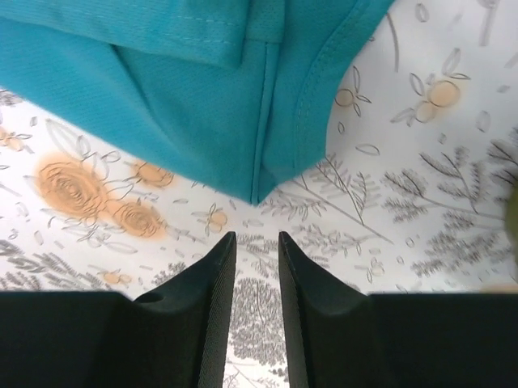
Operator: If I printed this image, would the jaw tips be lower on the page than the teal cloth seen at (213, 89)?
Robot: yes
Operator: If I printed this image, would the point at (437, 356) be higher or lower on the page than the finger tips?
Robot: lower
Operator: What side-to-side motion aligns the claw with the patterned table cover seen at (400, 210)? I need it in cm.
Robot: right by 7.9
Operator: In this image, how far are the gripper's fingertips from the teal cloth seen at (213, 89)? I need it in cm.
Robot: 6.9
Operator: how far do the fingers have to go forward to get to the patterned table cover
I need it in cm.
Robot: 2.6
